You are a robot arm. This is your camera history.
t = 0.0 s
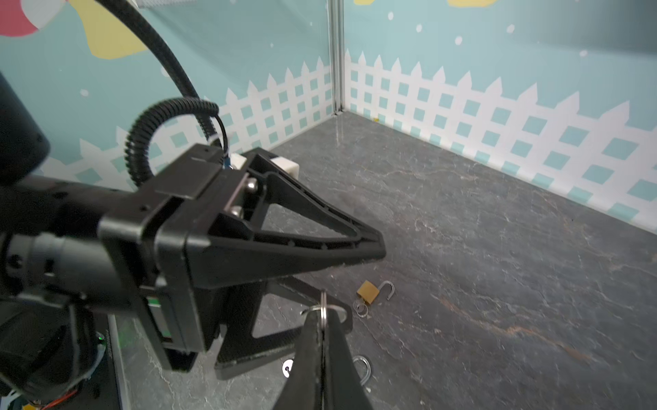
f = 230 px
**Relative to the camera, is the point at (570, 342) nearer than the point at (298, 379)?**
No

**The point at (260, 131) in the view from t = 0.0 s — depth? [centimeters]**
68.4

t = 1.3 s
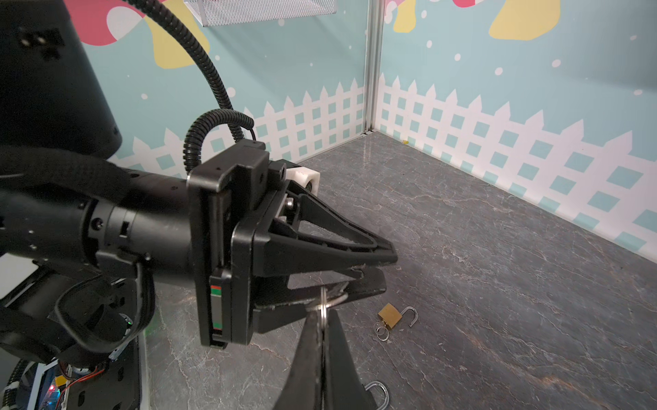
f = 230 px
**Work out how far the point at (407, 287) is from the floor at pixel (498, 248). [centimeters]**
18.7

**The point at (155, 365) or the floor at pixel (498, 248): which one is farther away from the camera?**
floor at pixel (498, 248)

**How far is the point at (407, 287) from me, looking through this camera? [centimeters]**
36.6

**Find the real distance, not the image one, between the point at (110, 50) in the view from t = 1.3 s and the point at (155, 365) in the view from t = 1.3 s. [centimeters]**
48.7

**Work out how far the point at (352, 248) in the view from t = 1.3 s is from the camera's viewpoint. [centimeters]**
12.3

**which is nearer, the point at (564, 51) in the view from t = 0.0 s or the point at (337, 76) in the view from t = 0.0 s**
point at (564, 51) in the view from t = 0.0 s

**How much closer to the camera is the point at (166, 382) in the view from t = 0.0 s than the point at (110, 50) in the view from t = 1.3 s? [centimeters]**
11.8

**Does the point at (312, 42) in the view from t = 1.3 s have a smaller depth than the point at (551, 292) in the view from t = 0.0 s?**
No

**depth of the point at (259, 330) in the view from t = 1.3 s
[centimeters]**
11.7

